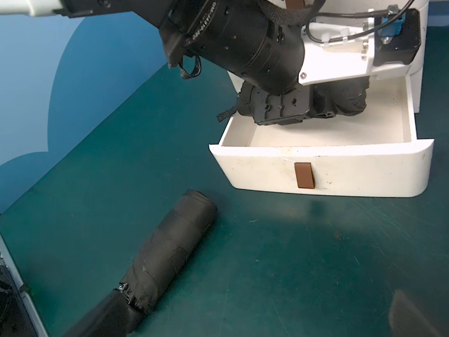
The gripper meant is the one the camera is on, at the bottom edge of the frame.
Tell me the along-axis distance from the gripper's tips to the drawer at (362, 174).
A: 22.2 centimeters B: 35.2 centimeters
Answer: A
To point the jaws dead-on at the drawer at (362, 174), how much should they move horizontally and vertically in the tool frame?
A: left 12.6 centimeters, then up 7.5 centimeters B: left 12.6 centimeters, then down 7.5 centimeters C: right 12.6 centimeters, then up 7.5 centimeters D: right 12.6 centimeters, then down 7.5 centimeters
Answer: D
